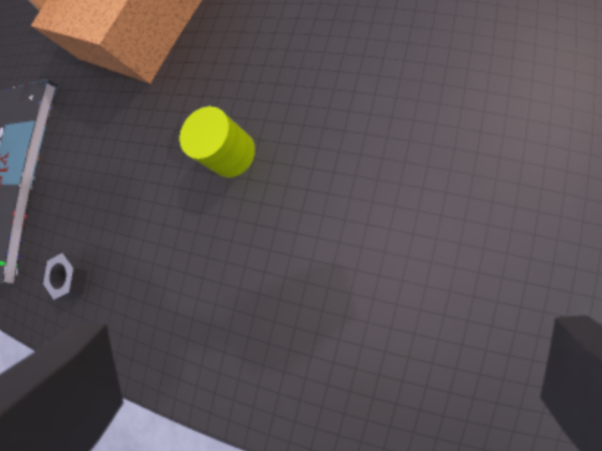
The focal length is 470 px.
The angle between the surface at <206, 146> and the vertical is 89°.
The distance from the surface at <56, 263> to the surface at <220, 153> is 137 millimeters.
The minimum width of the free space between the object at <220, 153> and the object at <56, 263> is 106 millimeters.
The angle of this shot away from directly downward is 21°.
